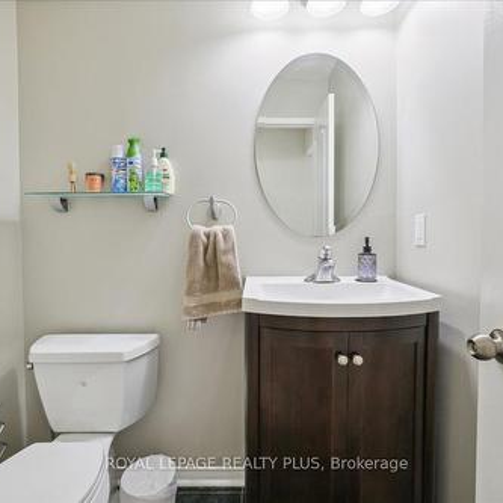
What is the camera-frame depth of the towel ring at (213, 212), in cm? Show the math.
Edge pixels: (184, 214), (237, 211)
Actual size parallel to the image plane ≈ 22.8 cm
Size in the image = √((237 - 184)² + (214 - 211)²) = 53 px
Focal length ≈ 350 px
Depth = focal length · actual size / size in the image = 350 · 22.8 / 53 = 150.6 cm
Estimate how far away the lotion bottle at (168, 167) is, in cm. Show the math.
Edge pixels: (164, 147), (169, 194)
Actual size parallel to the image plane ≈ 19.4 cm
Size in the image = √((169 - 164)² + (194 - 147)²) = 47 px
Depth = focal length · actual size / size in the image = 350 · 19.4 / 47 = 144.5 cm
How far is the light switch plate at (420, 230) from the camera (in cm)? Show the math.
Edge pixels: (420, 212), (419, 247)
Actual size parallel to the image plane ≈ 12.8 cm
Size in the image = √((420 - 419)² + (247 - 212)²) = 35 px
Depth = focal length · actual size / size in the image = 350 · 12.8 / 35 = 128.0 cm
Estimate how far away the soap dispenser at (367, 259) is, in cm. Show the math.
Edge pixels: (366, 236), (366, 282)
Actual size parallel to the image plane ≈ 18.8 cm
Size in the image = 282 - 236 = 46 px
Depth = focal length · actual size / size in the image = 350 · 18.8 / 46 = 143.0 cm
